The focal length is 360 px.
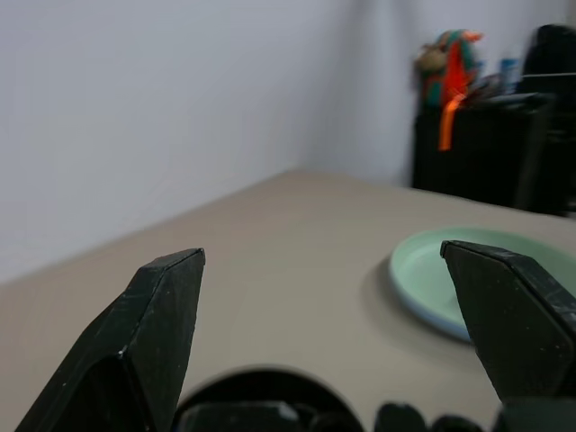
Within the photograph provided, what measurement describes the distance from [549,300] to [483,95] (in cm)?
115.0

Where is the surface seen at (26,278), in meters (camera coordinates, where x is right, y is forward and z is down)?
(-0.345, 0.465, 0.080)

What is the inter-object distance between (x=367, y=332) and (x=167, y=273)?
0.946 ft

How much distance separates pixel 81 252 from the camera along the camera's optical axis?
20.17 inches

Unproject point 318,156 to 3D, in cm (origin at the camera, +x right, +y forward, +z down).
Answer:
(7.3, 86.4, -15.0)

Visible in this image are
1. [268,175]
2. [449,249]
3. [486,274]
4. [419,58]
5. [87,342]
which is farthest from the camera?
[419,58]

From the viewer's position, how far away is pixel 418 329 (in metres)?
0.329

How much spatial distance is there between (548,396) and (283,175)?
75.2 cm

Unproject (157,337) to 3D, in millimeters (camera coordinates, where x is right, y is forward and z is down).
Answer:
(-25, 69, 23)

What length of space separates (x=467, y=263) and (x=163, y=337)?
2.97 inches

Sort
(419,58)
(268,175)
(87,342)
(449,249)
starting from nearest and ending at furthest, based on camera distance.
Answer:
(87,342), (449,249), (268,175), (419,58)

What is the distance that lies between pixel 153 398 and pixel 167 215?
1.870 feet

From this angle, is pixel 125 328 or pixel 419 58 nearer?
pixel 125 328

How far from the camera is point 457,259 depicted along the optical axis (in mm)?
97

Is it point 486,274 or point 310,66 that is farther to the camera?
point 310,66

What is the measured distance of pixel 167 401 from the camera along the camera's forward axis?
2.87 inches

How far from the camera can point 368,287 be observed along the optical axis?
1.291ft

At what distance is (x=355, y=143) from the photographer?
3.082 feet

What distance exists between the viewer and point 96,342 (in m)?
0.061

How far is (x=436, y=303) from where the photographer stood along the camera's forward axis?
0.350m

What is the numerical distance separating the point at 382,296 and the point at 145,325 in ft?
1.126

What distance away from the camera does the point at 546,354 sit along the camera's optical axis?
0.064m

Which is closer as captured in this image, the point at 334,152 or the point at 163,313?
the point at 163,313
